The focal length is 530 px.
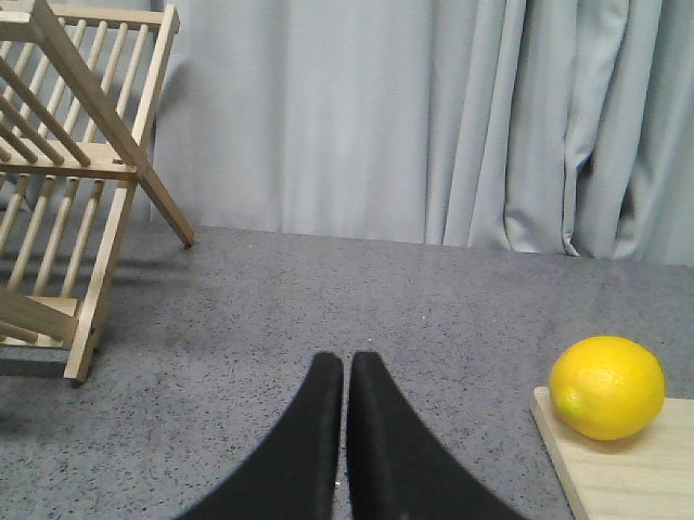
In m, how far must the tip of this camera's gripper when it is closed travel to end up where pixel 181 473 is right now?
0.276

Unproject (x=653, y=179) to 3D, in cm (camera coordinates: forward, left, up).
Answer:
(67.8, -38.4, 7.4)

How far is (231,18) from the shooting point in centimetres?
62.1

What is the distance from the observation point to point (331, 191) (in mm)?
715

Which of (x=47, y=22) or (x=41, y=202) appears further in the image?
(x=41, y=202)

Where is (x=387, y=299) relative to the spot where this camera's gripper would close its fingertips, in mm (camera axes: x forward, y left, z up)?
(458, -43, -33)

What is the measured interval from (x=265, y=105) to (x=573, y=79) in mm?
367

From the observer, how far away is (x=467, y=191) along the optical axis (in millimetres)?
696

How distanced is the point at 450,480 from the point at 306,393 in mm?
31

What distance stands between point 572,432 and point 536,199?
0.381 meters

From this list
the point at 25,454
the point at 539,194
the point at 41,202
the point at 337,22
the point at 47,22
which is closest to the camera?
the point at 47,22

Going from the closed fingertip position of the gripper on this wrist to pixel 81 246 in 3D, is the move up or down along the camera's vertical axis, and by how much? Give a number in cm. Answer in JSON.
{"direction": "up", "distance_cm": 2.6}

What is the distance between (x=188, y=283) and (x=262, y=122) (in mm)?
226

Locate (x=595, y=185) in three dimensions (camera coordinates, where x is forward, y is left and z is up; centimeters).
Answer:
(68.3, -31.5, 6.6)

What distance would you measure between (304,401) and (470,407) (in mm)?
362

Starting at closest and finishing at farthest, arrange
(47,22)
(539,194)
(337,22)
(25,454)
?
1. (47,22)
2. (25,454)
3. (337,22)
4. (539,194)

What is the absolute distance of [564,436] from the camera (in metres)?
0.372

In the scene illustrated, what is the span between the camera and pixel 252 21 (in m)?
0.622

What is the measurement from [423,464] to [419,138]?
0.632 m

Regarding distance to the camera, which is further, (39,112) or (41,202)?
(41,202)

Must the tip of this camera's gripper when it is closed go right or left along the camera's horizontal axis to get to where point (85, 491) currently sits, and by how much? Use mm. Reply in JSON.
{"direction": "left", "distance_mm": 158}

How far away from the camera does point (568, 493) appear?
0.340 metres

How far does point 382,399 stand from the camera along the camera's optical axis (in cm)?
9.1

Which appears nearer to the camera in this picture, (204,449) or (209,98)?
(204,449)

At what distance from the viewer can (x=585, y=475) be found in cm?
34.0

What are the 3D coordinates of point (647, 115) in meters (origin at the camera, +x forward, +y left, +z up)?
(0.664, -0.369, 0.151)

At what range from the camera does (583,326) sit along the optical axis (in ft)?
1.811
